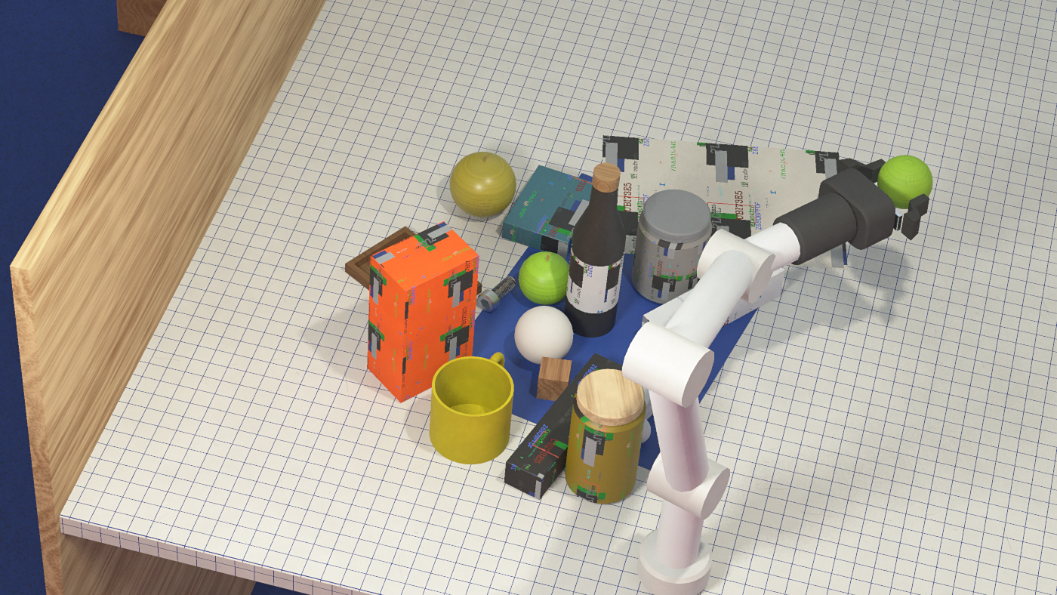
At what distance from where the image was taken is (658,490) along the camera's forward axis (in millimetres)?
2563

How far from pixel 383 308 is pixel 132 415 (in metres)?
0.303

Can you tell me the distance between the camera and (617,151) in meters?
3.150

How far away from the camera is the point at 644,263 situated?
9.619 feet

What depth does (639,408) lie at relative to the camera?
2657 mm

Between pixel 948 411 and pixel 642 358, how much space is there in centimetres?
67.1

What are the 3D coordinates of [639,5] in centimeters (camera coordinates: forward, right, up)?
(335.9, 14.7, 38.7)

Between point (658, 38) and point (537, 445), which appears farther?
point (658, 38)

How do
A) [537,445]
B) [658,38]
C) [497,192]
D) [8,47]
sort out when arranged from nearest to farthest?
1. [537,445]
2. [497,192]
3. [658,38]
4. [8,47]

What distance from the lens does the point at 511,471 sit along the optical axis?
2.735m

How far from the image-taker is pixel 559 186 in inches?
120.39

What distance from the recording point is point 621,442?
266.9cm

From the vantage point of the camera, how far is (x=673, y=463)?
249.0 cm

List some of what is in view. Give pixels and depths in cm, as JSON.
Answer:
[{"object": "ball", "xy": [543, 334], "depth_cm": 283.7}, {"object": "bolt", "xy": [495, 294], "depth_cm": 292.6}]

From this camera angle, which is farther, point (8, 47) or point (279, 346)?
point (8, 47)

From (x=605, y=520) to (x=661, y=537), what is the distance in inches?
4.58

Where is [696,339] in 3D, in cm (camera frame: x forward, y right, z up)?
(237.7, 15.8, -3.9)

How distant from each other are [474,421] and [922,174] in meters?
0.565
